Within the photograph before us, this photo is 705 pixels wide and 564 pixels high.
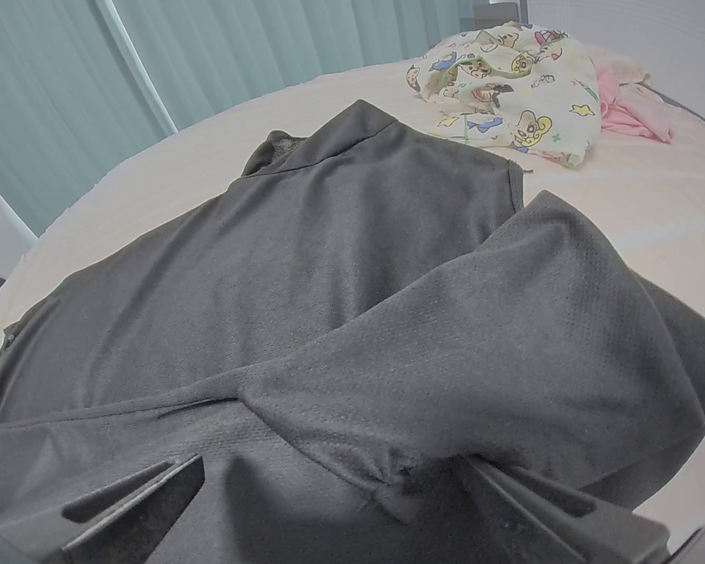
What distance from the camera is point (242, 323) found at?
0.132 m

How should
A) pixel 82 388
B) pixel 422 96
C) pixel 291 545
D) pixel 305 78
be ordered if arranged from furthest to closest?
pixel 305 78 → pixel 422 96 → pixel 82 388 → pixel 291 545

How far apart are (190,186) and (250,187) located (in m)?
0.176

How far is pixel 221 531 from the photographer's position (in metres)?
0.064

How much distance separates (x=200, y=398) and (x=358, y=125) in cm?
26.2

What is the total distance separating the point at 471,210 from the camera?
167mm

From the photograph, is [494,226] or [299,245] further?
[299,245]

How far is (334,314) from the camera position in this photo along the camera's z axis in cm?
12.8

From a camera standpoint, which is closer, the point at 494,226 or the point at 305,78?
the point at 494,226

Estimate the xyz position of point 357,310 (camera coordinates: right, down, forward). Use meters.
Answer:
(0.002, 0.013, 0.128)

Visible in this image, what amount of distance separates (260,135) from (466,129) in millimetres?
361

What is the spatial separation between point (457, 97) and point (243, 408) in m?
0.398

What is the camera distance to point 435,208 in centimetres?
17.5

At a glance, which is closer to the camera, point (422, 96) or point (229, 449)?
point (229, 449)

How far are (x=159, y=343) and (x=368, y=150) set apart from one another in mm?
234

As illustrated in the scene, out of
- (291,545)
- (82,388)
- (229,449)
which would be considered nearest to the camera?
(291,545)

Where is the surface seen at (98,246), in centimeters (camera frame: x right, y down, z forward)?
(-36.7, -6.6, 30.1)

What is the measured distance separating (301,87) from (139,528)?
1.138 metres

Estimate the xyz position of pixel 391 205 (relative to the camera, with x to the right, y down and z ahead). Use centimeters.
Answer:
(2.7, -5.2, 18.4)

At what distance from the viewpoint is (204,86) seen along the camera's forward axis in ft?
3.727

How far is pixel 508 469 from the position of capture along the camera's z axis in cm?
6.5

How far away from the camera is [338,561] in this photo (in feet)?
0.189

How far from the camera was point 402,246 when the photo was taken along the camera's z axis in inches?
6.18
